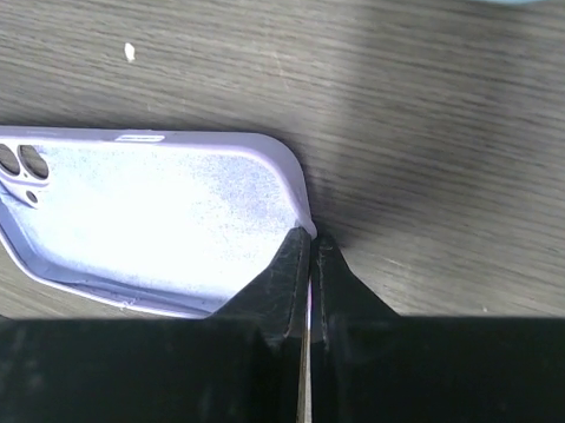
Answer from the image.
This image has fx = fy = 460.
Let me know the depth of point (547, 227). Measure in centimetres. Approx. 11.6 cm.
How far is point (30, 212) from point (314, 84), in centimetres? Approx. 15.0 cm.
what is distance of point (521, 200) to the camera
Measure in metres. Approx. 0.115 m.
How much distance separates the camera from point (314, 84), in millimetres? Approx. 122 mm.
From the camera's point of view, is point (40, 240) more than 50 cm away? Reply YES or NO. NO.
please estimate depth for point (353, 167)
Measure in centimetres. Approx. 13.1 cm.
